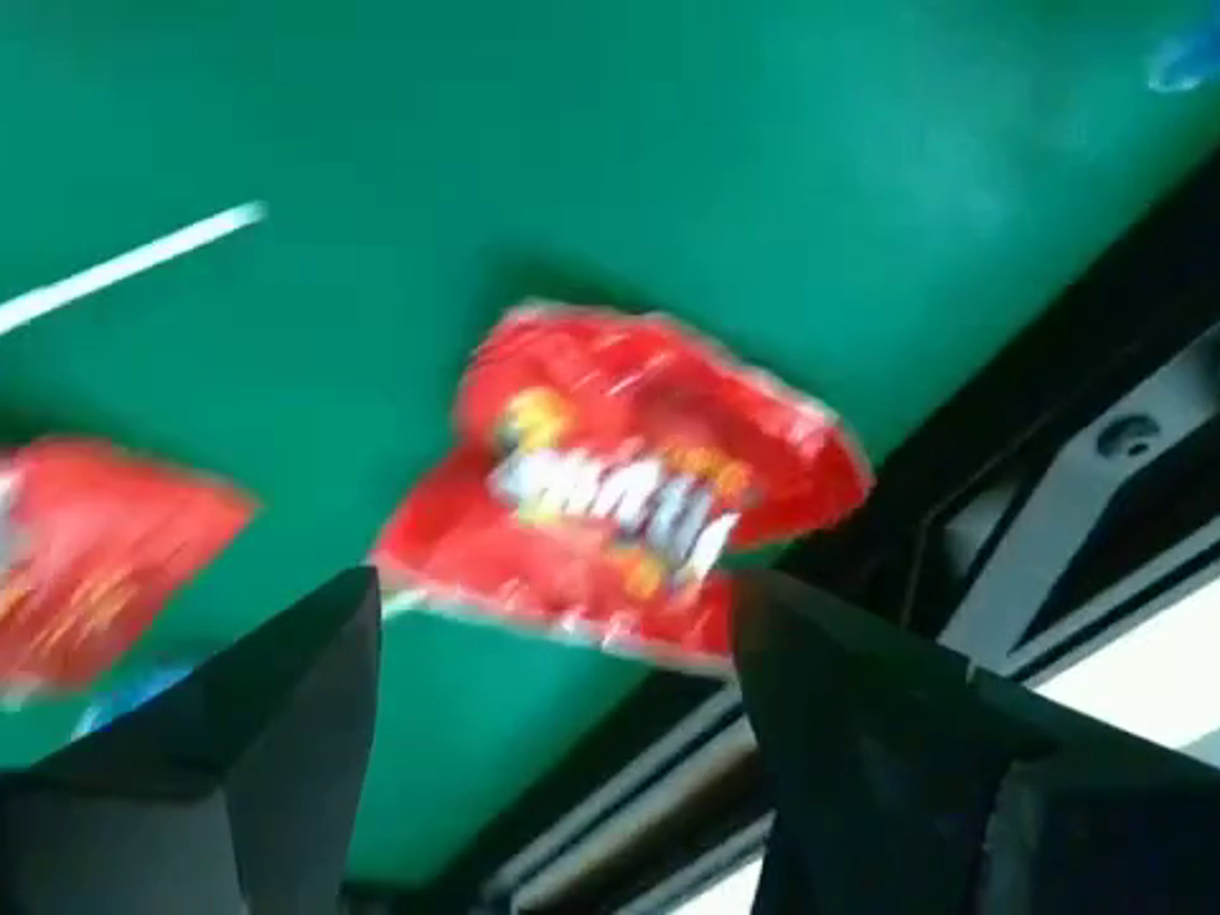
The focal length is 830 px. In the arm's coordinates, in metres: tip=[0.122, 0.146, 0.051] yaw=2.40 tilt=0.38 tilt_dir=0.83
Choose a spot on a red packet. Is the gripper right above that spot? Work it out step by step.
Red packet: at (644, 484)
Where the gripper would land: (551, 370)
Gap right in the picture ≈ 0.017 m
Gap up in the picture ≈ -0.017 m
Picture right, in the arm's axes = (cos(yaw), sin(yaw)) = (cos(2.40), sin(2.40)) = (-0.737, 0.675)
Picture up, in the arm's axes = (-sin(yaw), cos(yaw)) = (-0.675, -0.737)
Move = gap right × picture right + gap up × picture up = 0.017 × (-0.737, 0.675) + (-0.017) × (-0.675, -0.737) = (-0.001, 0.024) m
Target = tip + move = (0.122, 0.146) + (-0.001, 0.024) = (0.121, 0.170) m
Distance to move = √((-0.001)² + 0.024²) = 0.024 m
Lined up (within 0.02 m)? 0.024 ≥ 0.02, so no
